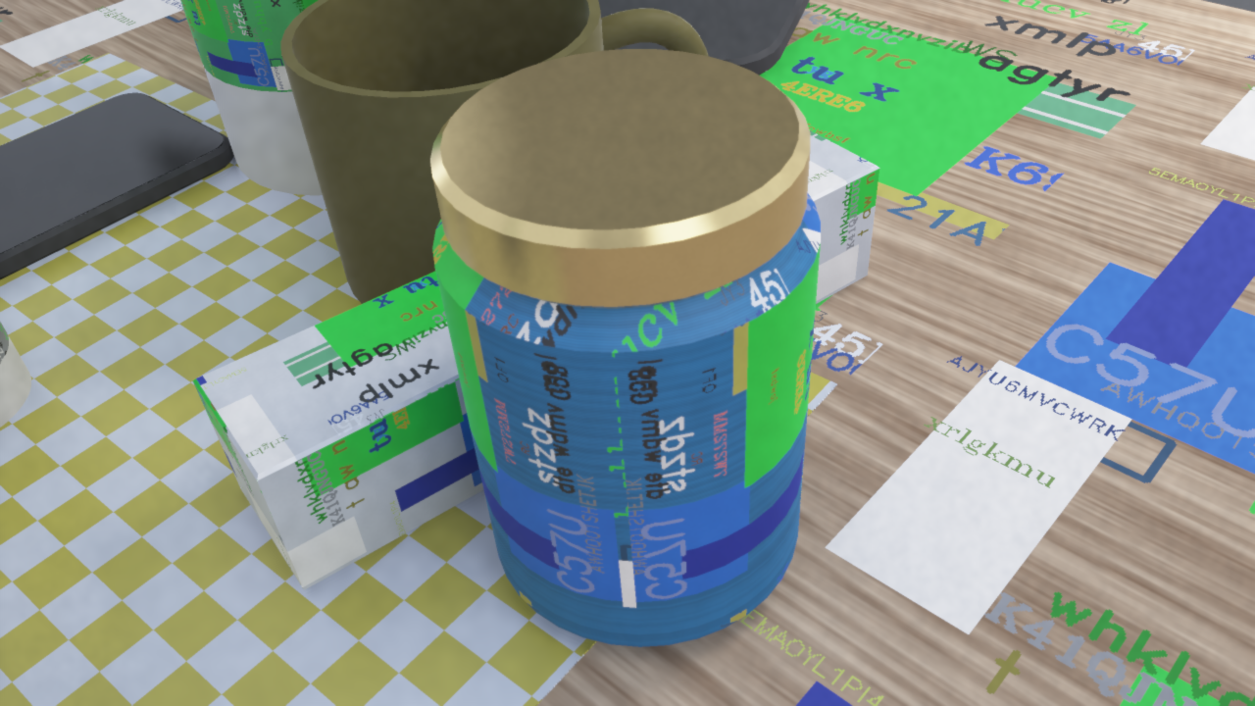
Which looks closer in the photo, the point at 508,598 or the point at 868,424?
the point at 508,598

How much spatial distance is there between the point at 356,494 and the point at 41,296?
0.551 feet

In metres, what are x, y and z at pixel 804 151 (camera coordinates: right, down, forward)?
(0.029, -0.033, 0.172)

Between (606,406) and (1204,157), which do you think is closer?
(606,406)

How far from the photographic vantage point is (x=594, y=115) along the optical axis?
0.183 m

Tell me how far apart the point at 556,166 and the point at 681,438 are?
0.165 feet

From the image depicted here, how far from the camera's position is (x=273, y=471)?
0.219 metres

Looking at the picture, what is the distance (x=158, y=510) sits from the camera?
0.866 ft

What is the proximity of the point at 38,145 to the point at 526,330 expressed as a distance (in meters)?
0.313

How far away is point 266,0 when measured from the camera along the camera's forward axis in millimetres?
325

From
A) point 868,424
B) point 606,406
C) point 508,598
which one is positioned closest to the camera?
point 606,406

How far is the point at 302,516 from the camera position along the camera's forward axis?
23.0cm

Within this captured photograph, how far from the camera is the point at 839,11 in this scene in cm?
46.4

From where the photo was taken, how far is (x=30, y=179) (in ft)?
1.232

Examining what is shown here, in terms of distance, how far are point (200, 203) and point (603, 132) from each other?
0.244 metres

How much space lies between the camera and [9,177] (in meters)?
0.377

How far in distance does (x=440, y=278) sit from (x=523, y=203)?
0.028m

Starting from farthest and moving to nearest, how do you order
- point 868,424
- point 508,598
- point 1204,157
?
1. point 1204,157
2. point 868,424
3. point 508,598

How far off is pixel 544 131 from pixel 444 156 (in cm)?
1.8

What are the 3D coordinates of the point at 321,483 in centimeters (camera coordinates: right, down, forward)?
(-6.6, 2.8, 22.8)

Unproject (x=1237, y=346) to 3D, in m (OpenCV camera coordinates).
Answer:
(0.166, -0.002, 0.287)

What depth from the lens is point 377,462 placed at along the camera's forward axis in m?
0.235
